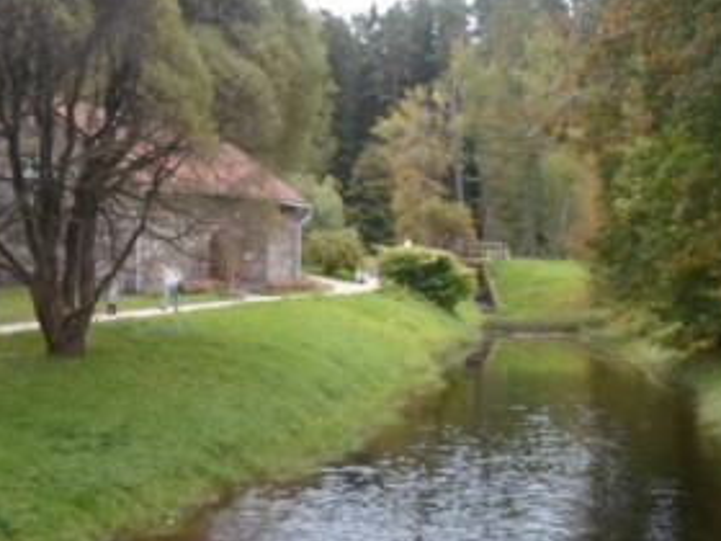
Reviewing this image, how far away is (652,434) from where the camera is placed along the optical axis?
76.2 feet

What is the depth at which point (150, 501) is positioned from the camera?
15.3 metres

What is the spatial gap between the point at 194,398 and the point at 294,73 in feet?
21.4

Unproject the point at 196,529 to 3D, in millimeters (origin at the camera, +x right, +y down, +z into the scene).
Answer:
(-2230, 3557, 14823)

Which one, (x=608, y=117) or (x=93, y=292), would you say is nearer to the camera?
(x=608, y=117)

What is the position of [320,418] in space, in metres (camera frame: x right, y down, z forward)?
(-0.83, 3.14, 22.73)

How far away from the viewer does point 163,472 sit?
1635 cm

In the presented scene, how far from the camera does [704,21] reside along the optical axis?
1185 cm

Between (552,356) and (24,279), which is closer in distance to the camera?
(24,279)

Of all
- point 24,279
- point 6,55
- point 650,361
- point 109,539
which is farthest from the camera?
point 650,361

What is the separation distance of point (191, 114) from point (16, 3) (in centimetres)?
420

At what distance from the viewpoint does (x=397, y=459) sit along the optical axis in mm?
20040

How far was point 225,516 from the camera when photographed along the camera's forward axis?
1556cm

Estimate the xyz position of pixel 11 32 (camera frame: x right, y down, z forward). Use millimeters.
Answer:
(-4770, -3261, 15199)

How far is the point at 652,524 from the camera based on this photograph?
1515 centimetres

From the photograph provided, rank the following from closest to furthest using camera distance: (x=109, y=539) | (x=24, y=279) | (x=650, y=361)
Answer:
(x=109, y=539)
(x=24, y=279)
(x=650, y=361)

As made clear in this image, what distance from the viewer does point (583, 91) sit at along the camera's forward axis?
1446 centimetres

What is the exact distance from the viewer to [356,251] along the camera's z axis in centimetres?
5839

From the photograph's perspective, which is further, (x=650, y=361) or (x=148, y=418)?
(x=650, y=361)

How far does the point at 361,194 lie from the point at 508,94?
504 inches

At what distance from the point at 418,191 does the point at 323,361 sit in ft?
136

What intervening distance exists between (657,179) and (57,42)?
16.8 meters

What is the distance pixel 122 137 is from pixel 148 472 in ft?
24.1
